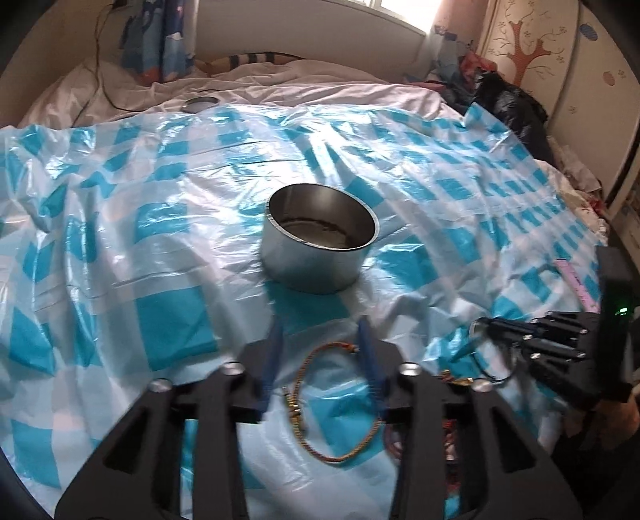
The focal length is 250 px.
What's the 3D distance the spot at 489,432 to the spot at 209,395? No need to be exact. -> 3 inches.
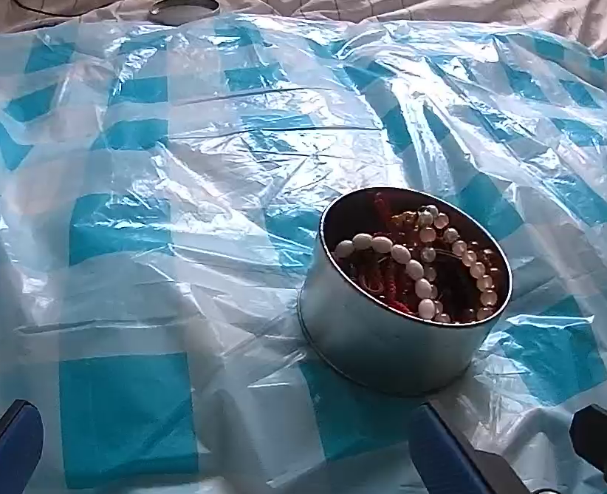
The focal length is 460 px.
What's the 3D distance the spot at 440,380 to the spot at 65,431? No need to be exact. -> 7 inches.
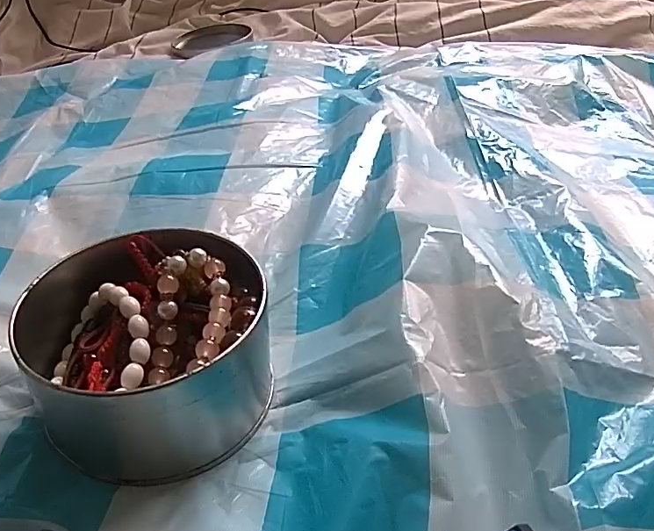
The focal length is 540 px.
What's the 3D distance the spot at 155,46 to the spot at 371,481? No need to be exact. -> 26 inches.
